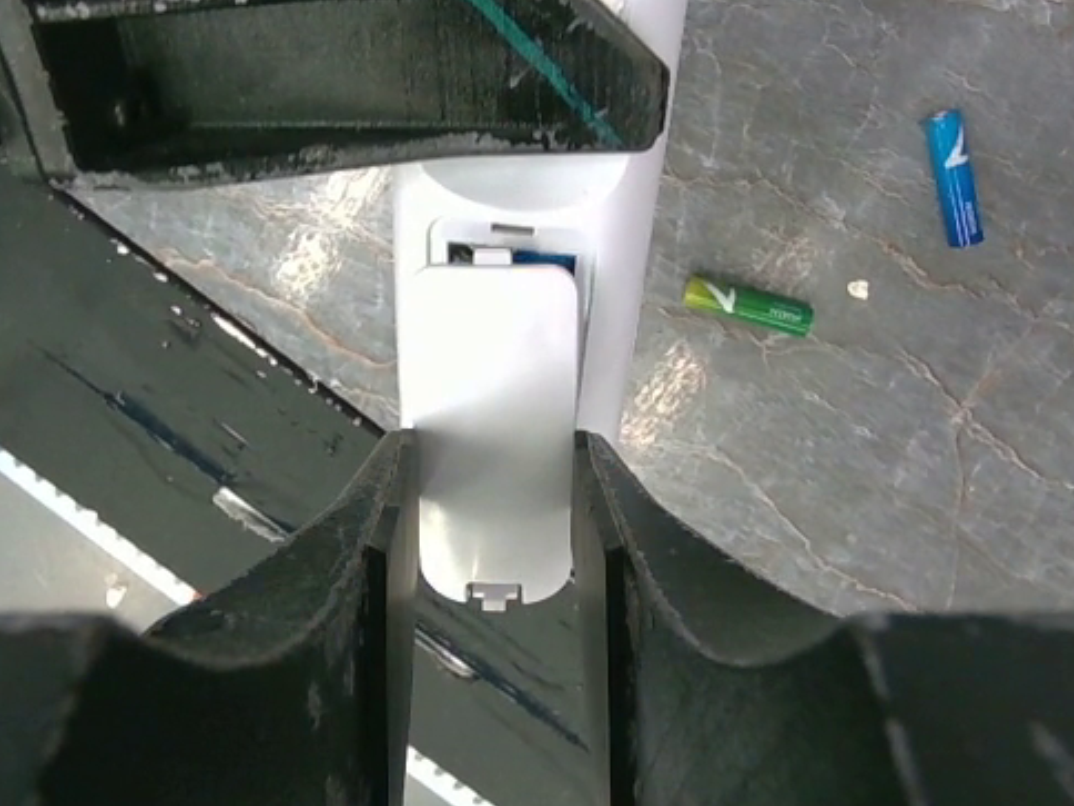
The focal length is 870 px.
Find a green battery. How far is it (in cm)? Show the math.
Pixel: (775, 311)
Edges: (684, 289), (811, 321)
Size in the image = sqrt((811 - 684)^2 + (321 - 289)^2) = 131 px
True size ≈ 4.3 cm
Depth = focal length * true size / size in the image = 870 * 4.3 / 131 = 28.6 cm
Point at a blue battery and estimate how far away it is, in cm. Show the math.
Pixel: (944, 127)
Edges: (941, 111), (968, 244)
Size in the image = sqrt((968 - 941)^2 + (244 - 111)^2) = 136 px
True size ≈ 4.2 cm
Depth = focal length * true size / size in the image = 870 * 4.2 / 136 = 26.9 cm
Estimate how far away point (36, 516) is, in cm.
38.4
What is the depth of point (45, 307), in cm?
35.2
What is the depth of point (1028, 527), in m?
0.301
